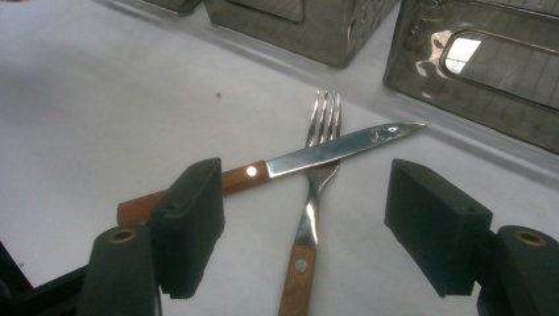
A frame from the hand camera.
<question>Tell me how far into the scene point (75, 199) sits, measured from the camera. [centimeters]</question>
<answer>The depth is 19.7 centimeters.</answer>
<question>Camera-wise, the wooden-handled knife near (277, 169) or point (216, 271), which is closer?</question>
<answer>Closer: point (216, 271)</answer>
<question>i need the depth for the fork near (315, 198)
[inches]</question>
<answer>I'd say 6.9 inches.</answer>
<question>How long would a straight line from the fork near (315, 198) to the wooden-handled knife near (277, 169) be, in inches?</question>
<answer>Around 1.2 inches, point to point.</answer>
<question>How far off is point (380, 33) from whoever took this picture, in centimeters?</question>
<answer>It's about 24.4 centimeters away.</answer>
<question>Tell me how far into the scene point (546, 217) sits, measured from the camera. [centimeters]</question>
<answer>The depth is 15.4 centimeters.</answer>
